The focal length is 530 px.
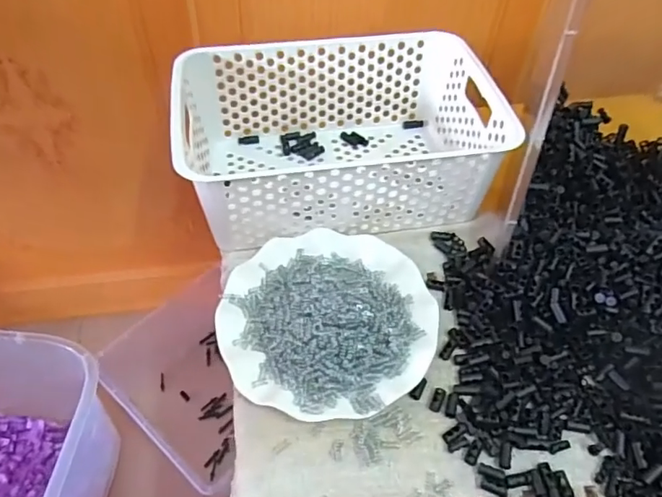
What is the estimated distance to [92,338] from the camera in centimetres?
101.2

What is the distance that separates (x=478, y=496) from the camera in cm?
38.3

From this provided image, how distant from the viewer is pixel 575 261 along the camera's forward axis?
0.455 meters

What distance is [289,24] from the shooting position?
2.103ft

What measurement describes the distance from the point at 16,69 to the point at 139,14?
16.7cm

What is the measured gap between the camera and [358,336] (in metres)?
0.424

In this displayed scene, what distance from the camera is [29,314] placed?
3.131 ft

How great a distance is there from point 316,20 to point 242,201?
307 mm

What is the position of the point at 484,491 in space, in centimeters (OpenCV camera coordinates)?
(11.2, 17.7, 38.6)

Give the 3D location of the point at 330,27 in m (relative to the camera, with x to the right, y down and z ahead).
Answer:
(-0.001, -0.274, 0.655)

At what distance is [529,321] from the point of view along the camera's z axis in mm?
453

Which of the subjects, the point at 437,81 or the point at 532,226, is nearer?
the point at 532,226

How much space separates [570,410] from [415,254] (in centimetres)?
19.2

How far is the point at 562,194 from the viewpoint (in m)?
0.501

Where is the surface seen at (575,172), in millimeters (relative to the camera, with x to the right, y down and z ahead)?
(233, -73, 504)

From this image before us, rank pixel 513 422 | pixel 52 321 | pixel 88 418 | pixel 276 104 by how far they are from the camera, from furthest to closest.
pixel 52 321
pixel 88 418
pixel 276 104
pixel 513 422

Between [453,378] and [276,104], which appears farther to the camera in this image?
[276,104]

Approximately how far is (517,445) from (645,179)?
0.308 meters

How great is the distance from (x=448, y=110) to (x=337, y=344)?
338mm

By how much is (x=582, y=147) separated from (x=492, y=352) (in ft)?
0.739

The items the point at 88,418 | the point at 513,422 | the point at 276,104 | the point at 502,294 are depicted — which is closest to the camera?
the point at 513,422

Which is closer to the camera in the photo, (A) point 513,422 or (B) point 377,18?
(A) point 513,422

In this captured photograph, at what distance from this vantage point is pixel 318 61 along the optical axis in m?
0.580
